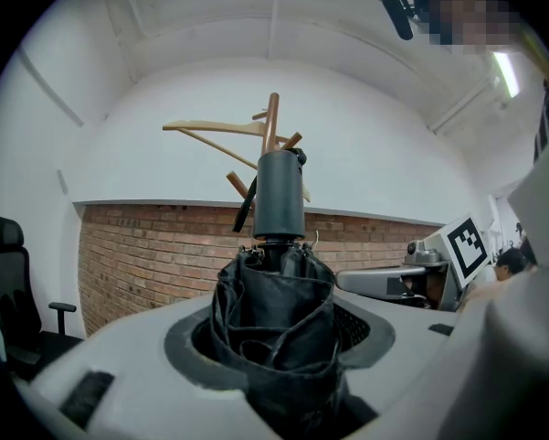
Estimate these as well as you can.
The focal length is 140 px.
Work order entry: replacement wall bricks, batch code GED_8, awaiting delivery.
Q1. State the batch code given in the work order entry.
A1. Batch code GED_8

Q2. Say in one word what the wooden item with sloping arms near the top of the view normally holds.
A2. Clothes

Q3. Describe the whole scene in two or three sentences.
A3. A folded black umbrella stands upright in the middle of the view, held in a pale gripper. Behind it are a wooden hanger on a stand and a white wall with a brick lower section. A black office chair is on the left, and a black-and-white square marker is on the right.

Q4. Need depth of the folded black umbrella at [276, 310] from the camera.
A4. 6.8 cm

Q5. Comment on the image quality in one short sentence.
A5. The image has strong fisheye distortion with dark corners and a pixelated patch at the top right.

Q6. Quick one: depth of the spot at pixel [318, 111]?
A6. 74.1 cm

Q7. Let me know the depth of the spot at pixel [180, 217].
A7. 70.0 cm

